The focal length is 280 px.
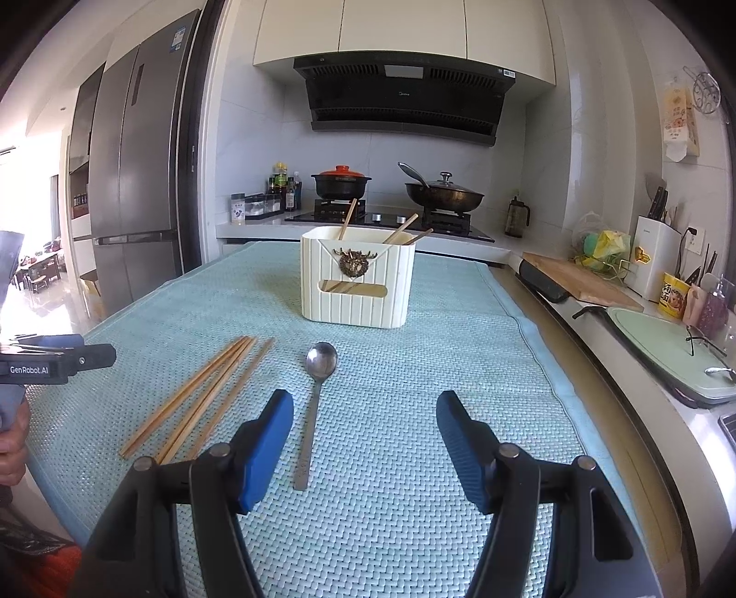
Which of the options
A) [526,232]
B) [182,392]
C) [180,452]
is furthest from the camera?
[526,232]

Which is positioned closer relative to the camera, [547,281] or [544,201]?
[547,281]

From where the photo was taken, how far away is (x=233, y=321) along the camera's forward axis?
16.06 inches

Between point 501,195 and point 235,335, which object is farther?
point 501,195

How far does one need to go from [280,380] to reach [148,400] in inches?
6.24

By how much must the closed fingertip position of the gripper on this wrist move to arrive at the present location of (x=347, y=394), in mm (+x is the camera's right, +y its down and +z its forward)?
(-18, 43, 159)

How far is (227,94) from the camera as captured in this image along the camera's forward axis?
72.5 centimetres

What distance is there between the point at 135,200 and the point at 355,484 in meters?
1.369

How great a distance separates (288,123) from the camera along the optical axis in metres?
1.212

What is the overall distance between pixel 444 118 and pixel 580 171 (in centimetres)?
65.0

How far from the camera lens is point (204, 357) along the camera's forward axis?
1.053 ft

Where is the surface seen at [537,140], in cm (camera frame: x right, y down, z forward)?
(79.7, -81.6, 91.8)

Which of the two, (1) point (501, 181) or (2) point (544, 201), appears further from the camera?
(1) point (501, 181)

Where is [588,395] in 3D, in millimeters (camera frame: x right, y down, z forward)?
(302, 104, 281)

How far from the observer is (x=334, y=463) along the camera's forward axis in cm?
20.8

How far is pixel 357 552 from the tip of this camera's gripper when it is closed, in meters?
0.118

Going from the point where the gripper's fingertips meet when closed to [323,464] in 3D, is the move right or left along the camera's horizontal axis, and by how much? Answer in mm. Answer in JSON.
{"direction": "left", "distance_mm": 34}

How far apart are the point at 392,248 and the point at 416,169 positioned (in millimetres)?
1112

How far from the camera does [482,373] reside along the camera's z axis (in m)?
0.331

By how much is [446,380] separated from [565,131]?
1067 millimetres

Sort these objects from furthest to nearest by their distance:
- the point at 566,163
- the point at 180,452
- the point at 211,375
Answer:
the point at 566,163, the point at 211,375, the point at 180,452

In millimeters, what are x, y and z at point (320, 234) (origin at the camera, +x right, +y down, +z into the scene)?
(-74, -143, 466)

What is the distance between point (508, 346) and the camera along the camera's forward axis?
393 mm

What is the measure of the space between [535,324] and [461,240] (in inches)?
18.39

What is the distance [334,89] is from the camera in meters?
0.955

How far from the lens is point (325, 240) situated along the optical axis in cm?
36.9

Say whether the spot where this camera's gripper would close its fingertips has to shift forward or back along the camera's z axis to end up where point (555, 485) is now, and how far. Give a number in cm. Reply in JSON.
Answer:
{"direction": "back", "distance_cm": 7.1}
